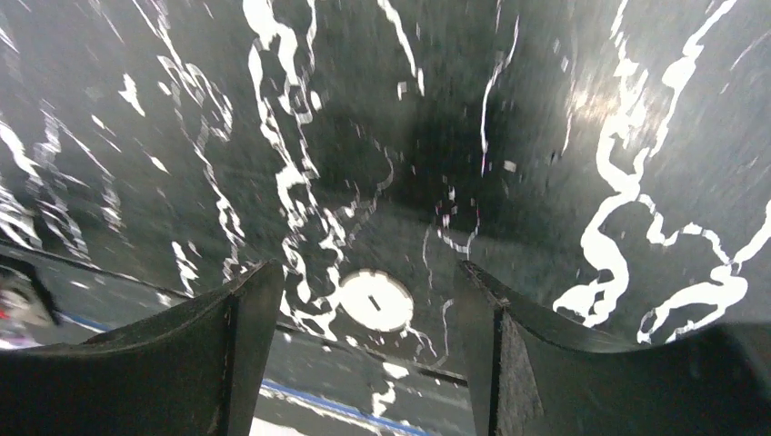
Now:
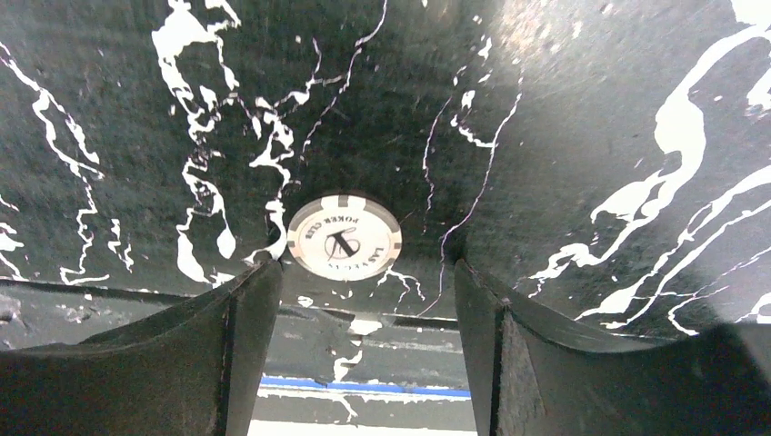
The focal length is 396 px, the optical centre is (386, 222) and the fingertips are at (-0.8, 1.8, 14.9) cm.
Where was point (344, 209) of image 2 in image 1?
[373, 278]
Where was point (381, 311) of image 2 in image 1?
[404, 358]
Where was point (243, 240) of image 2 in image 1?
[313, 290]
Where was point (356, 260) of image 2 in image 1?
[383, 315]
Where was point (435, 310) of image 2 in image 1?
[445, 365]
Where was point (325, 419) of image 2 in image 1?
out of view
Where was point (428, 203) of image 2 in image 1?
[429, 283]
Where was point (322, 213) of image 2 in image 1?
[359, 279]
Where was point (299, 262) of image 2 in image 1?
[347, 312]
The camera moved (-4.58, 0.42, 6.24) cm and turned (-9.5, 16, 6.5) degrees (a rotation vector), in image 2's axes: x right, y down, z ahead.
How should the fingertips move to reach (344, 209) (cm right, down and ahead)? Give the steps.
In image 1: (373, 278)
Lens distortion: small
Without the rotation = (373, 278) rotated by (9.5, -16, -6.5) degrees = (262, 220)
Disparity in x = 262 - 344 = -82 px
Pixels from centre = 262 - 386 = -124 px
Depth = (focal length · move right - pixels from centre · move ahead) / disparity = (396 · (-4.58) - (-124) · 6.24) / (-82) = (-1813.68 - (-773.76)) / (-82) = -1039.92 / (-82) = 12.7 cm
Right of the camera = (x - centre x) · depth / focal length = (344 - 386) · 12.7 / 396 = -1.3 cm
Down from the camera = (y - centre y) · depth / focal length = (209 - 222) · 12.7 / 396 = -0.4 cm
Offset = (right, down, depth) - fingertips = (-1.3, -0.4, 12.7) - (-0.8, 1.8, 14.9) = (-0.5, -2.2, -2.2) cm
Between the fingers? no
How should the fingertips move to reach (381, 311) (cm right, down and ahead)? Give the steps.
In image 1: (404, 358)
Lens distortion: small
Without the rotation = (404, 358) rotated by (9.5, -16, -6.5) degrees = (305, 293)
Disparity in x = 305 - 381 = -76 px
Pixels from centre = 305 - 386 = -81 px
Depth = (focal length · move right - pixels from centre · move ahead) / disparity = (396 · (-4.58) - (-81) · 6.24) / (-76) = (-1813.68 - (-505.44)) / (-76) = -1308.24 / (-76) = 17.2 cm
Right of the camera = (x - centre x) · depth / focal length = (381 - 386) · 17.2 / 396 = -0.2 cm
Down from the camera = (y - centre y) · depth / focal length = (311 - 222) · 17.2 / 396 = 3.9 cm
Offset = (right, down, depth) - fingertips = (-0.2, 3.9, 17.2) - (-0.8, 1.8, 14.9) = (0.6, 2.1, 2.3) cm
Between the fingers? no
